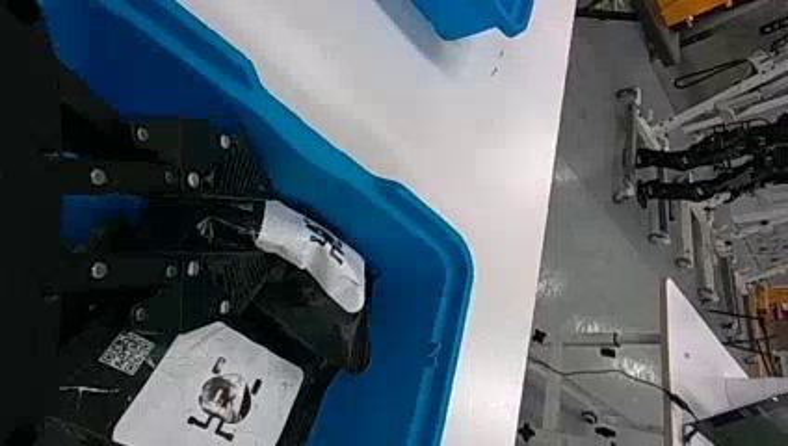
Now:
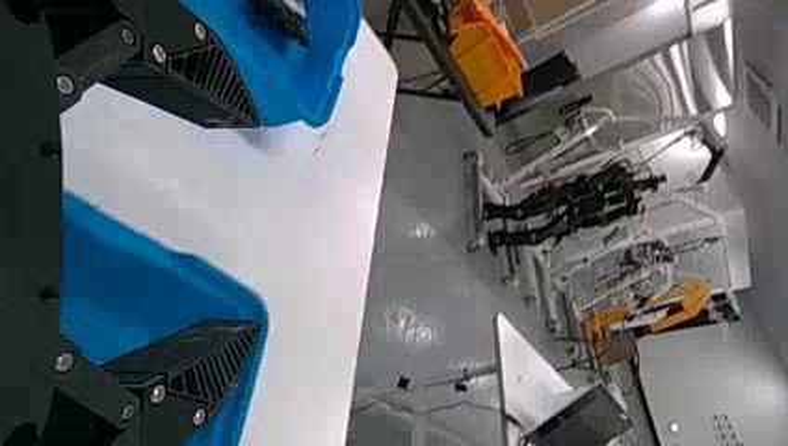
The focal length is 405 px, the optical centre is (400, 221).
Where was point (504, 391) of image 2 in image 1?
[669, 369]
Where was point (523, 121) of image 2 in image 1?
[699, 49]
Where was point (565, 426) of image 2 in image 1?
[753, 423]
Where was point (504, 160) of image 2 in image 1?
[667, 98]
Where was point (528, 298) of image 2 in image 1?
[680, 260]
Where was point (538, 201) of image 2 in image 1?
[714, 147]
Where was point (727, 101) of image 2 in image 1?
out of view
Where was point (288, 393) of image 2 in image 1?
[465, 346]
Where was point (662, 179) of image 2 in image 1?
out of view
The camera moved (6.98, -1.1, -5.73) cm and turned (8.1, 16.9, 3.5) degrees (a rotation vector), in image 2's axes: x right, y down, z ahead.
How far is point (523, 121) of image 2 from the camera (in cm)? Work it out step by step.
In image 1: (699, 49)
Lens distortion: small
Without the rotation = (699, 49) rotated by (-8.1, -16.9, -3.5) degrees = (528, 121)
Shift in x = 528 − 523 = 5 px, too small to triangulate
Estimated depth ≈ 497.9 cm
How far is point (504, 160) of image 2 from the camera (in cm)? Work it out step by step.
In image 1: (667, 98)
Lens distortion: small
Without the rotation = (667, 98) rotated by (-8.1, -16.9, -3.5) degrees = (510, 160)
Shift in x = 510 − 504 = 6 px, too small to triangulate
Estimated depth ≈ 476.2 cm
